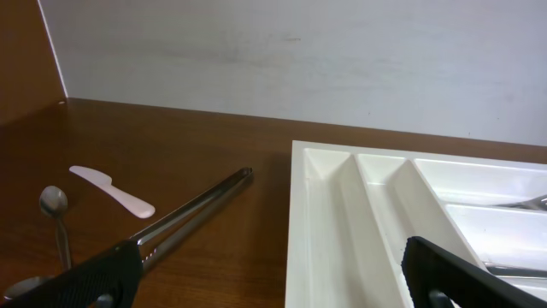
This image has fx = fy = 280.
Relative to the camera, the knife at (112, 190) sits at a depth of 37.3 centimetres.
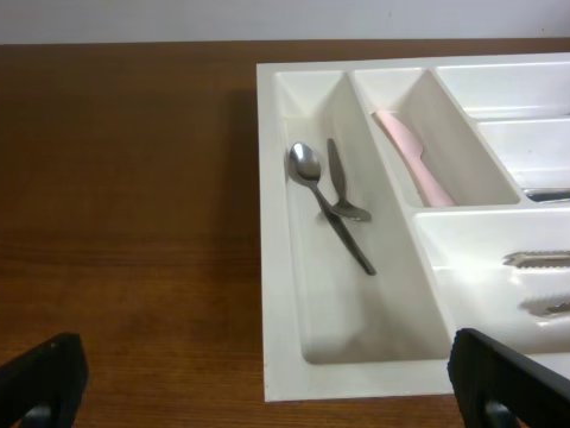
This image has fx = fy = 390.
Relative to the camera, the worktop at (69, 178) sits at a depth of 35.0 centimetres.
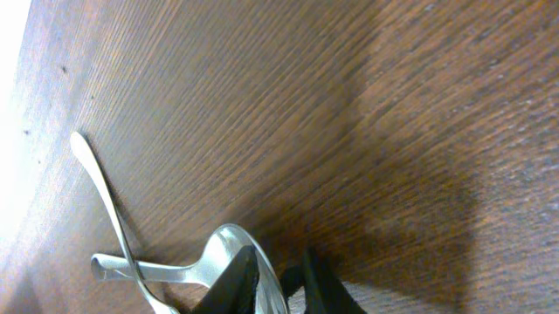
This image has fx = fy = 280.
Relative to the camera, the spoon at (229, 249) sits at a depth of 11.8 centimetres.
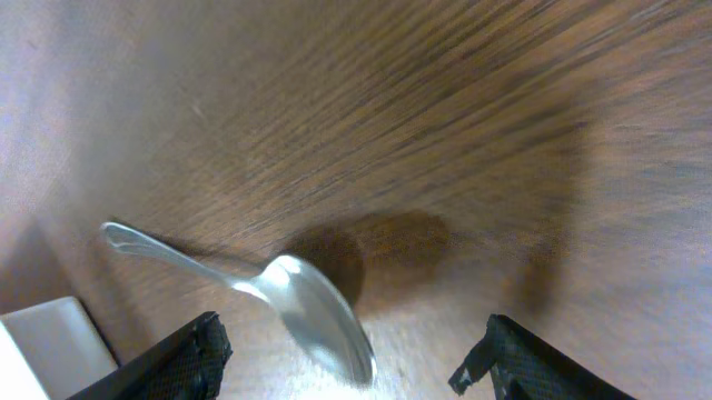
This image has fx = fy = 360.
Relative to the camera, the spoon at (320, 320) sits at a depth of 13.4 centimetres.
